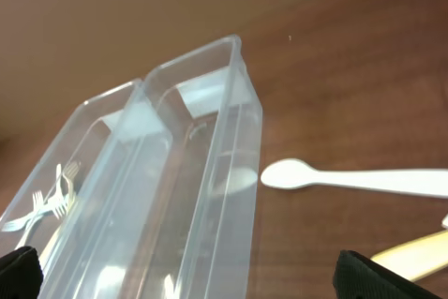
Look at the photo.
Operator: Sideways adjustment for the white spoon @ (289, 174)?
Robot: Right: 9.5 cm.
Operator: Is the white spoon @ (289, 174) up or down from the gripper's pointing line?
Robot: Down.
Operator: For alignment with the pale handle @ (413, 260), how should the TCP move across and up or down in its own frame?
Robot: Right: 14.6 cm, down: 7.4 cm.
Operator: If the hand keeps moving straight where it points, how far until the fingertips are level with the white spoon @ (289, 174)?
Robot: 18.3 cm.
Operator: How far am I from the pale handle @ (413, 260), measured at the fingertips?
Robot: 18.1 cm.
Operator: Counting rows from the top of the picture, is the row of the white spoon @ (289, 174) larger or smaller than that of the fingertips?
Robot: Smaller.
